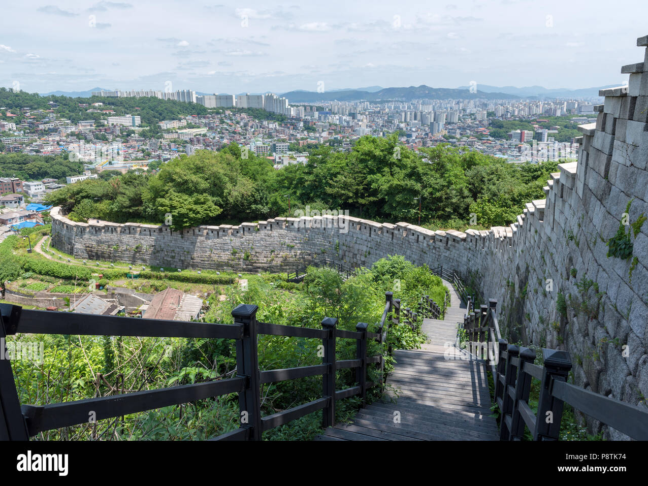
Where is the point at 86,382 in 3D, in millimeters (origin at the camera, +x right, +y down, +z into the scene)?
(-1970, 1151, 3770)

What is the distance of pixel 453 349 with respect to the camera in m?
7.35

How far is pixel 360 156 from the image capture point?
68.4 feet

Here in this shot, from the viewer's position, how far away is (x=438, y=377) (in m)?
5.79

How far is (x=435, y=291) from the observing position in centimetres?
1118

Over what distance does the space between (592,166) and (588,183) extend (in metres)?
0.18

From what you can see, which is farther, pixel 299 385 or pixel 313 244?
pixel 313 244

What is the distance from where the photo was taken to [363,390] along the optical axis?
4.55m

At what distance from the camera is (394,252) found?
53.6 ft

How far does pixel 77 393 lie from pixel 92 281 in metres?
20.7

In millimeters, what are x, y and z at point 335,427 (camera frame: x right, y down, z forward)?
(98, 1514, 3743)

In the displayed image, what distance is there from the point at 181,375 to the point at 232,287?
308 centimetres

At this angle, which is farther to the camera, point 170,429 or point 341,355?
point 341,355

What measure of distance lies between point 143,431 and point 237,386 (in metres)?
1.00

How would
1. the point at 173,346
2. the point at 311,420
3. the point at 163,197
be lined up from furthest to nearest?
the point at 163,197, the point at 173,346, the point at 311,420

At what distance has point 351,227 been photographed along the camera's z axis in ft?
57.9

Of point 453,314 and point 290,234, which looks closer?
point 453,314

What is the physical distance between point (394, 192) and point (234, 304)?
46.2ft

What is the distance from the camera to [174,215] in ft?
70.8

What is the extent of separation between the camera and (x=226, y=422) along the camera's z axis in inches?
118

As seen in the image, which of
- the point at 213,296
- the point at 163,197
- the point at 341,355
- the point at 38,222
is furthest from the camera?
the point at 38,222

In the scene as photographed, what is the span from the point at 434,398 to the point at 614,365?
7.04 ft

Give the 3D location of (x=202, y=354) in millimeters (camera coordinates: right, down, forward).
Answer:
(-1130, 1042, 4256)
